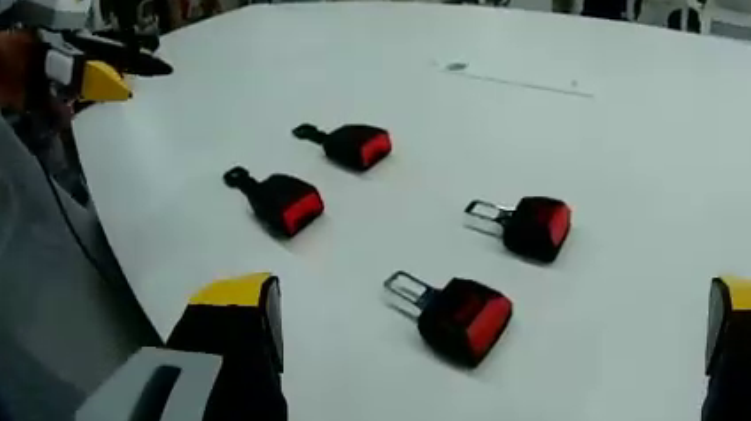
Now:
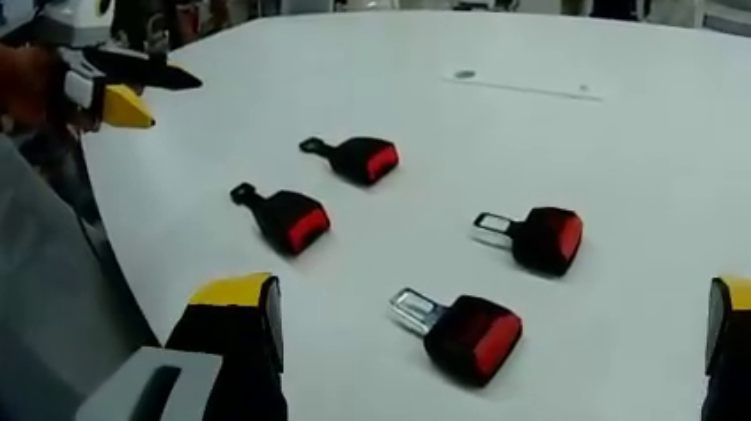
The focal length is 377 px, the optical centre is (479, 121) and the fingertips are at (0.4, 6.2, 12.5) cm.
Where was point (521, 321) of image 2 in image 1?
[512, 304]
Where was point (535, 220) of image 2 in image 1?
[525, 208]
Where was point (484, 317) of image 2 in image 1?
[476, 299]
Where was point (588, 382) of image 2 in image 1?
[578, 366]
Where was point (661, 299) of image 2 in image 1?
[649, 289]
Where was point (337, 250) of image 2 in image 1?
[331, 232]
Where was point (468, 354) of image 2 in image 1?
[462, 335]
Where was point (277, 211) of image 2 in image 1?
[271, 194]
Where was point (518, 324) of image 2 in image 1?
[508, 307]
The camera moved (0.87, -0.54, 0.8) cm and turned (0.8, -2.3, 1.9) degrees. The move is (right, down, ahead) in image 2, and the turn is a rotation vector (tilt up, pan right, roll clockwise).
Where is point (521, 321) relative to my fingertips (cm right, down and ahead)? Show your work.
Match in image 1: (512, 304)
Lens distortion: noticeable, but triangulation still works here
With the camera's turn undone = (512, 304) rotated by (-0.8, 2.3, -1.9) degrees = (534, 310)
Parallax in x = 534 - 521 = 13 px
Pixels from centre = 534 - 479 = 55 px
Depth = (focal length * move right - pixels from centre * move ahead) / parallax = (377 * 0.87 - 55 * 0.8) / 13 = (327.99 - 44) / 13 = 283.99 / 13 = 21.8 cm
Right of the camera: about 2.7 cm
Down from the camera: about 13.0 cm
From the fingertips = (right, down, depth) - fingertips = (2.7, 13.0, 21.8) - (0.4, 6.2, 12.5) = (2.3, 6.8, 9.3) cm
Between the fingers? no
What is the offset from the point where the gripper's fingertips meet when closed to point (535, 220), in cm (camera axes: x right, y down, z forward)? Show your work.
Match in image 1: (525, 208)
Lens distortion: too large to triangulate
Depth by eye: about 29.4 cm
Right of the camera: about 4.5 cm
Down from the camera: about 8.0 cm
From the fingertips = (right, down, depth) - fingertips = (4.5, 8.0, 29.4) - (0.4, 6.2, 12.5) = (4.1, 1.8, 16.9) cm
Between the fingers? no
